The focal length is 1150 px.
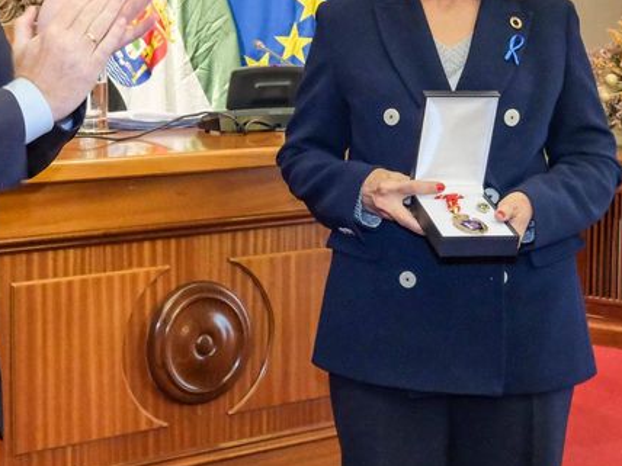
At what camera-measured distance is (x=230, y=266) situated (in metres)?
2.28

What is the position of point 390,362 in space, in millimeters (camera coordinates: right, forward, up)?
(106, 1616, -176)

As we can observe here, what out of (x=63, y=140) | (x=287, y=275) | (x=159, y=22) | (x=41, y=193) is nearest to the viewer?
(x=63, y=140)

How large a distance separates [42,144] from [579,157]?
81cm

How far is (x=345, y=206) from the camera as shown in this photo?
63.4 inches

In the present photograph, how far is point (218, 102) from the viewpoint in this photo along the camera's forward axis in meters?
4.19

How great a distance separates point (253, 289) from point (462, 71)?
833 millimetres

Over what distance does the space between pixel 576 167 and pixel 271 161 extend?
0.76m

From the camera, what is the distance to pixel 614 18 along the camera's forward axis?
4.57m

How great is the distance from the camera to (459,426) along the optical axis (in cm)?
168

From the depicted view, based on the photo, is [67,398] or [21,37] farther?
[67,398]

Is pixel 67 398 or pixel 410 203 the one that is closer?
pixel 410 203

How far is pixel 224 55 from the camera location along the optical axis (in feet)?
14.1

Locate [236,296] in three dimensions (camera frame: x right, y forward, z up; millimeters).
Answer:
(-150, 2289, -126)

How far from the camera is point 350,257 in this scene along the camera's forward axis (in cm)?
168

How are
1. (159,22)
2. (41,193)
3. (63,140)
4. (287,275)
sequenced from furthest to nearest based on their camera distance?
1. (159,22)
2. (287,275)
3. (41,193)
4. (63,140)

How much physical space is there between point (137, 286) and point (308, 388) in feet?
1.58

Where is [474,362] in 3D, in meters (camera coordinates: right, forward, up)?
(0.22, 1.60, -0.17)

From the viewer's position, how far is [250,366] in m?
2.34

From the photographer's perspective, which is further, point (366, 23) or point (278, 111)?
point (278, 111)

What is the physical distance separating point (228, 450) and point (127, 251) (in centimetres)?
47

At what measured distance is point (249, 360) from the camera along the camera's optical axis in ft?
7.67

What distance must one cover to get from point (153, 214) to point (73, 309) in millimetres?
235
